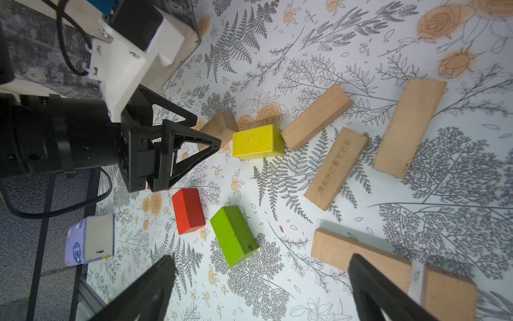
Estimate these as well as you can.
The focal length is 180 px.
Is the red block @ column 187, row 209 or the long tan block @ column 419, row 100 the nearer one? Return JSON.
=> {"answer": "long tan block"}
The red block @ column 187, row 209: how wide? Measure in mm. Return JSON.
=> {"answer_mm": 40}
Can I get the width of the green block @ column 234, row 235? Measure in mm. Return JSON.
=> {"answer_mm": 40}
what is distance of the yellow block @ column 257, row 143 to the camera
Measure in mm. Return JSON.
=> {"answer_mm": 212}
Give the depth of the green block @ column 234, row 235 relative to the camera. Measure in mm. Return JSON.
=> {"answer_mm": 215}
